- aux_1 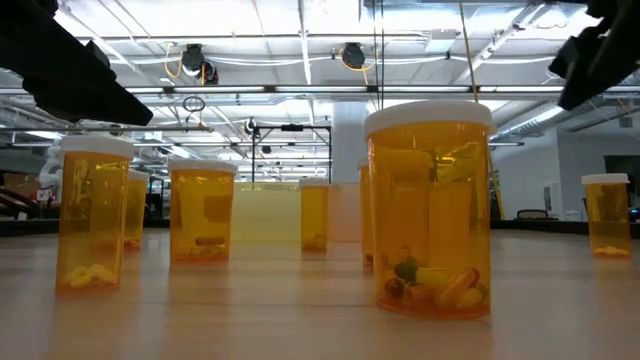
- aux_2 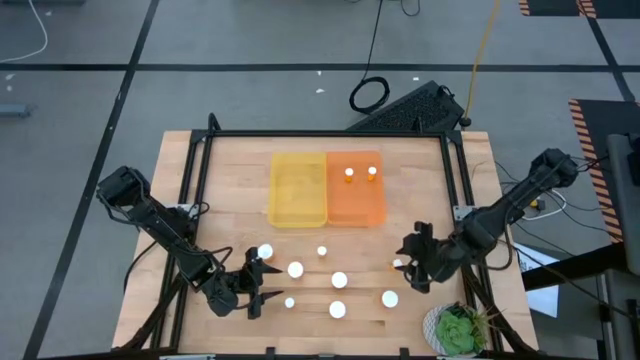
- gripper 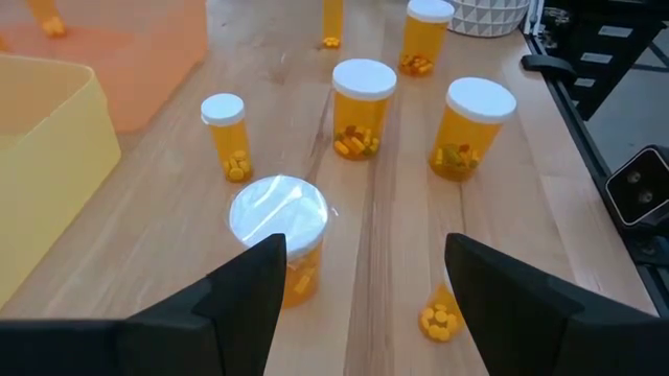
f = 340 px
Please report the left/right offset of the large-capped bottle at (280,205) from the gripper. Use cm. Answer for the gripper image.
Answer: Looks like 3.6 centimeters left.
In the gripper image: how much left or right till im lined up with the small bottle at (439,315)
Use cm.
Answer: My estimate is 4.6 centimeters right.
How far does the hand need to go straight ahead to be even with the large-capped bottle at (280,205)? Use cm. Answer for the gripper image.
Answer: 4.7 centimeters or so.
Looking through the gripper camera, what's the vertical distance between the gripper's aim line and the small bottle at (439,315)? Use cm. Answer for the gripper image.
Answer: Shift 7.3 centimeters down to line up.
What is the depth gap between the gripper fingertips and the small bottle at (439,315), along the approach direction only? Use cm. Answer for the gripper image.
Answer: Roughly 5.5 centimeters ahead of the tips.
